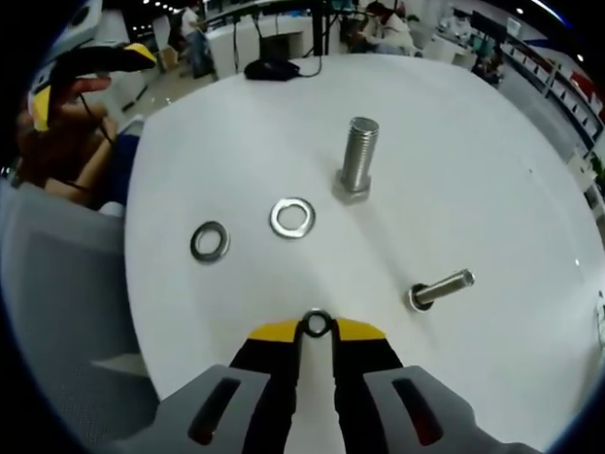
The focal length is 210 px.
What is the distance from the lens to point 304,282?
0.14m

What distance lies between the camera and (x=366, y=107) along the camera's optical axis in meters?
0.23

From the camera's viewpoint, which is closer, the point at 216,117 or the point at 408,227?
the point at 408,227

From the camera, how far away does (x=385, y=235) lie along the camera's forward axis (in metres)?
0.15

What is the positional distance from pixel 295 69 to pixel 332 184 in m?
0.27

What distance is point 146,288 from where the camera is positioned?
0.451ft

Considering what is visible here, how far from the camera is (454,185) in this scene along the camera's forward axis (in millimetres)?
167

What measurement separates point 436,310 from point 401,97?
1.005ft

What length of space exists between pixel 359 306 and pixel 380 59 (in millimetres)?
552

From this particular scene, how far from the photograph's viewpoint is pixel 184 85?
2302 millimetres

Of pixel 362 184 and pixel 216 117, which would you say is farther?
pixel 216 117

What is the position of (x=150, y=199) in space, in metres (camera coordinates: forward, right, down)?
(0.184, -0.172, -0.031)

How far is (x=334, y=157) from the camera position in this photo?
18.9 centimetres

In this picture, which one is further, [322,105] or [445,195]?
[322,105]

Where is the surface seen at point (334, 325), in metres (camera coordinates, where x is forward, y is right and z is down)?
(0.100, 0.017, 0.052)

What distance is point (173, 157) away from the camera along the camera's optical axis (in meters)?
0.21

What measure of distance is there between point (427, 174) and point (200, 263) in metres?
0.22

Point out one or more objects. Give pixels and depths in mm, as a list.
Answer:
- large bolt (356,157): 127 mm
- small bolt (441,287): 90 mm
- small washer (319,323): 122 mm
